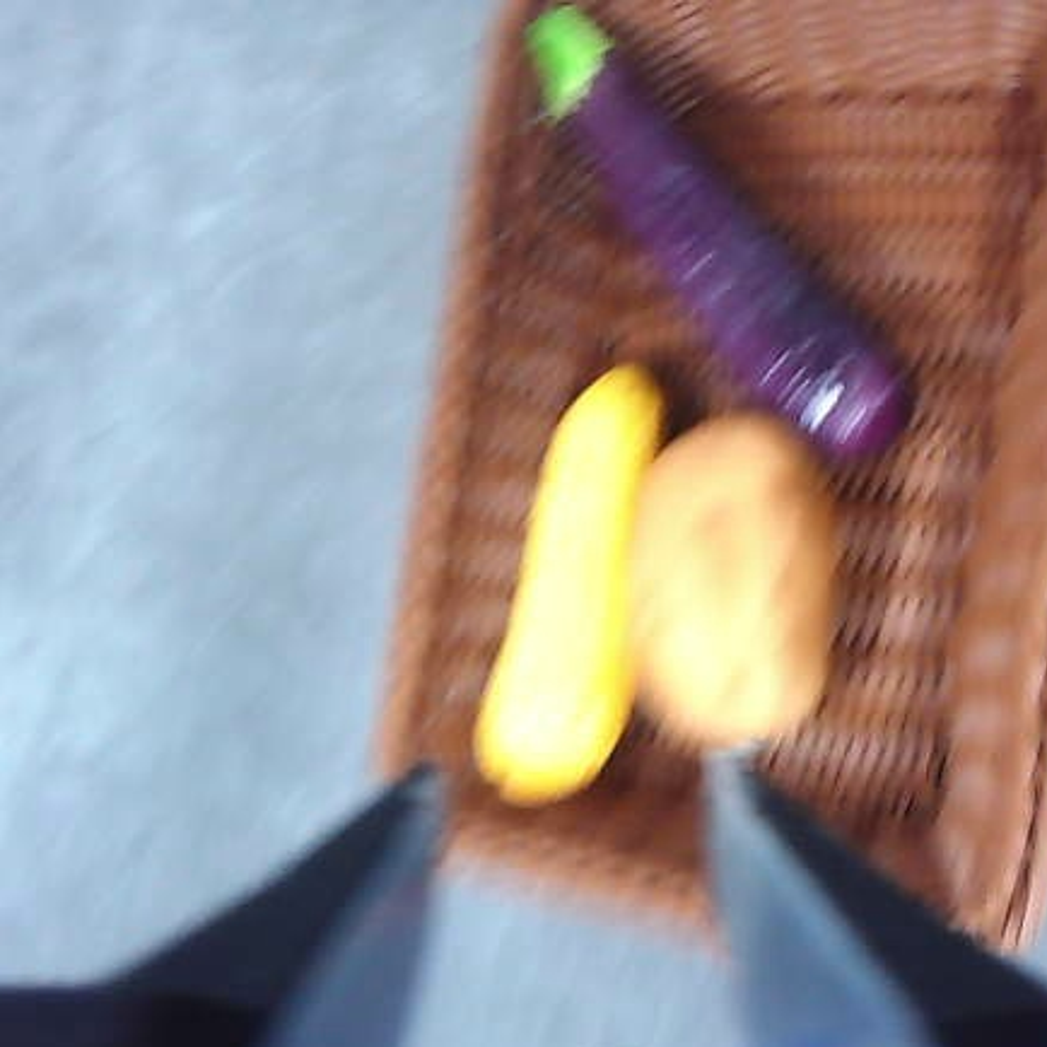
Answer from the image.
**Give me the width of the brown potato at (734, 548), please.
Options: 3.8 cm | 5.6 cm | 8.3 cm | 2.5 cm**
5.6 cm

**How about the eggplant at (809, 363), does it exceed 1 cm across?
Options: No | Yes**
Yes

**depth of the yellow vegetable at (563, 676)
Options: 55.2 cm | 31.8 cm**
31.8 cm

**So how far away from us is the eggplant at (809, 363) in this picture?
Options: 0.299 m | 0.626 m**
0.299 m

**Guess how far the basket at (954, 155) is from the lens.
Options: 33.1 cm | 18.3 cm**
33.1 cm

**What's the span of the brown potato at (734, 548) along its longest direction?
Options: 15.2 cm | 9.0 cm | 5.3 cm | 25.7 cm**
9.0 cm

